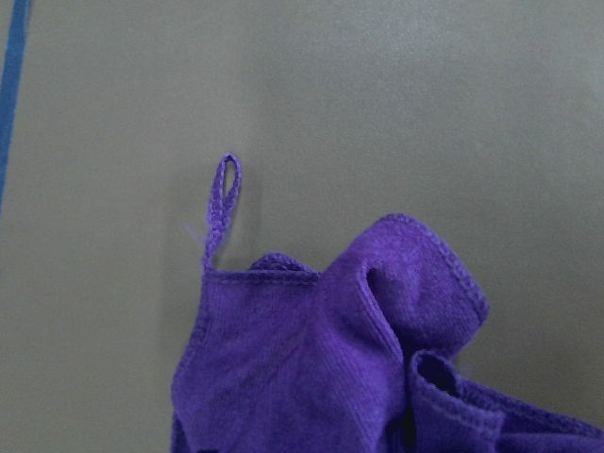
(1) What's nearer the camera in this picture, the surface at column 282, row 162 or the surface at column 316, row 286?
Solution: the surface at column 316, row 286
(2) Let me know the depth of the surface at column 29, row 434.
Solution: 18.9 cm
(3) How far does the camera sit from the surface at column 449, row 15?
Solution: 18.0 cm
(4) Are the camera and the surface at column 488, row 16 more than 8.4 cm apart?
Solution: yes
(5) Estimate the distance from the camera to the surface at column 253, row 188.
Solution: 18.4 cm
